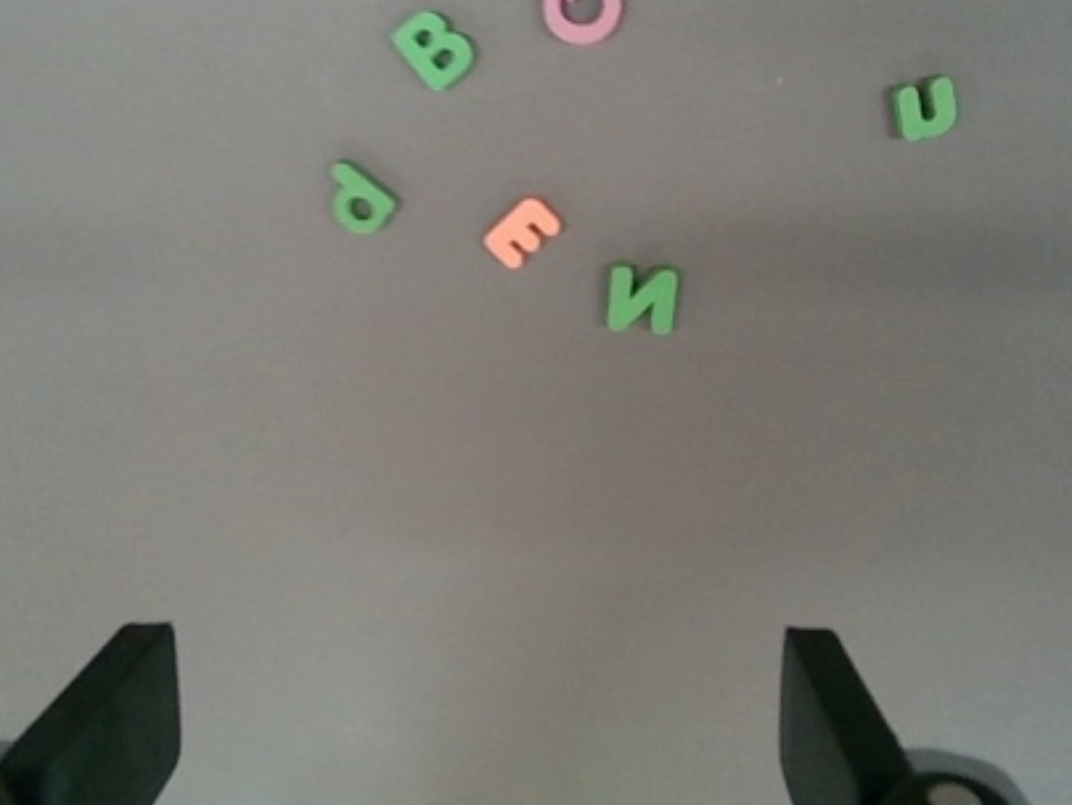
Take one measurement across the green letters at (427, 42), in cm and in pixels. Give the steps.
True size ≈ 3.2 cm
Opposite edges: (407, 22), (461, 76)
Size in pixels = √((461 − 407)² + (76 − 22)²) = 76 px
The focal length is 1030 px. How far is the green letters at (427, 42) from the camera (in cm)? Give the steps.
Distance from the camera = focal length × true size ÷ size in pixels = 1030 × 3.2 ÷ 76 = 43.4 cm
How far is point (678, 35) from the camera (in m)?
0.44
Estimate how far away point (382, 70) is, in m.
0.45
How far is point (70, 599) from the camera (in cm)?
56.2
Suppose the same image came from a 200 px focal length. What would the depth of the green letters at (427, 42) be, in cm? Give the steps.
Distance from the camera = focal length × true size ÷ size in pixels = 200 × 3.2 ÷ 76 = 8.4 cm
